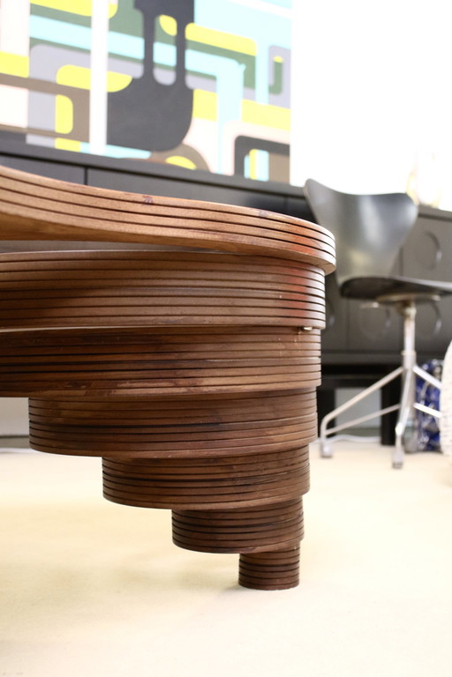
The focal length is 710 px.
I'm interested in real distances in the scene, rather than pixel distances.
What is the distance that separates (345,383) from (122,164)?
1.57m

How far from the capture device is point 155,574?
127 centimetres

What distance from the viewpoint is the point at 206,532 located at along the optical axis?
3.63 feet

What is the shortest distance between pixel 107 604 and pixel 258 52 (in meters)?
3.61

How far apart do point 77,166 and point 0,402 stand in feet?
3.78

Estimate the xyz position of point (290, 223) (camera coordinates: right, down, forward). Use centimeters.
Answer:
(9, -16, 96)

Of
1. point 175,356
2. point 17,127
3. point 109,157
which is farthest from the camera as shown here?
point 17,127

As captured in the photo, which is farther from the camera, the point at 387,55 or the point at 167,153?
the point at 387,55

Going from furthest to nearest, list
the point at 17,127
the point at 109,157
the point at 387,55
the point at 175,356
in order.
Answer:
1. the point at 387,55
2. the point at 17,127
3. the point at 109,157
4. the point at 175,356

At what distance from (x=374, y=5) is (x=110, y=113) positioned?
6.56ft

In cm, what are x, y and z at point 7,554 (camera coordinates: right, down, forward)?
(-43, 42, 138)

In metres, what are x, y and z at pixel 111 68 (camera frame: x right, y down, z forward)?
(-0.59, -1.40, 3.66)

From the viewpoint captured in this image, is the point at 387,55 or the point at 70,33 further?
the point at 387,55

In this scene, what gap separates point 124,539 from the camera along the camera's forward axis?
4.96ft

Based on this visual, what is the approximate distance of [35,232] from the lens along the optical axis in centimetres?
73

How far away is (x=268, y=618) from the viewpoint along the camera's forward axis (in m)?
1.04

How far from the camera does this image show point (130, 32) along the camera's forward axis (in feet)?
12.2

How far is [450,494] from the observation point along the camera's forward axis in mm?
2143

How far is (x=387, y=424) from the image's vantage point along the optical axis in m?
3.57

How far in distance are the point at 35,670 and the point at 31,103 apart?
310cm

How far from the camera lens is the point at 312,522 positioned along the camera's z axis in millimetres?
1712

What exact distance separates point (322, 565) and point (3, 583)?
577mm

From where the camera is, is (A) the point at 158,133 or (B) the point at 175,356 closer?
(B) the point at 175,356
